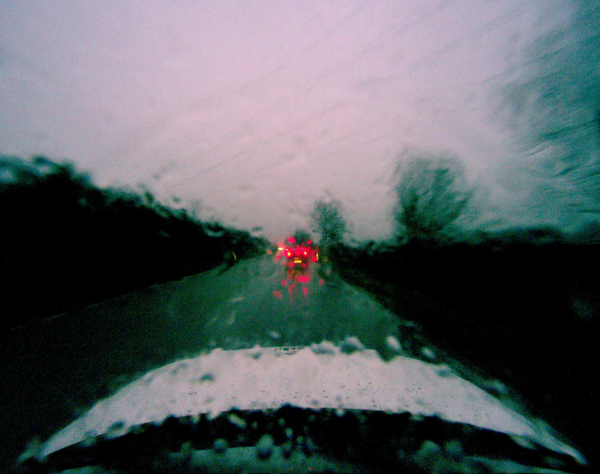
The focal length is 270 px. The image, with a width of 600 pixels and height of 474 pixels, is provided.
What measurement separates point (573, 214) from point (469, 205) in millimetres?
5271

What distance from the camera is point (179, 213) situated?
83.5 ft

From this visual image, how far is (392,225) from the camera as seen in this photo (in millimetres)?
17533

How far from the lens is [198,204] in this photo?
97.3 feet

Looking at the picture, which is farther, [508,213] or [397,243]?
[397,243]

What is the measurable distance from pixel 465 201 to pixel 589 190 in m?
6.88

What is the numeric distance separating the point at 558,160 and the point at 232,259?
26.0 metres

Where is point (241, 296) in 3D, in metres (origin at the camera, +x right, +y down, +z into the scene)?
(-1.85, 1.83, 8.17)

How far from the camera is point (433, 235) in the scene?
586 inches

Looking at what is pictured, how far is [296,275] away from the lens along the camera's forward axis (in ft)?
61.1

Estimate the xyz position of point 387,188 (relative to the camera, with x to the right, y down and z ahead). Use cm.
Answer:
(568, -309, 1788)

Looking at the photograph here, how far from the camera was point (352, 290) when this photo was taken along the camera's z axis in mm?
9401

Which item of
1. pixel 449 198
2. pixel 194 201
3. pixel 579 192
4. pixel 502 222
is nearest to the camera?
pixel 579 192

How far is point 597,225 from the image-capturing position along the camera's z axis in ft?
19.5

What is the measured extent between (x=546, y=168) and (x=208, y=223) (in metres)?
34.0

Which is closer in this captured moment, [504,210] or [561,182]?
[561,182]

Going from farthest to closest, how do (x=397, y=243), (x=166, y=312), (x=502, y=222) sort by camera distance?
(x=397, y=243) > (x=502, y=222) > (x=166, y=312)

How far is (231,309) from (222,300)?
112 cm

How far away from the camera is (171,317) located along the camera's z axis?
19.5ft

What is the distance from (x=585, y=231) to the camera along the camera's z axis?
6.32 m

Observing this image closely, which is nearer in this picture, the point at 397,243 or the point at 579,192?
the point at 579,192

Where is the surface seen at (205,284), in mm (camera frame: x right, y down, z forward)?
(-4102, 2033, 11343)

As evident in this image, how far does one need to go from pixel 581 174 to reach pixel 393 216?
38.4 ft
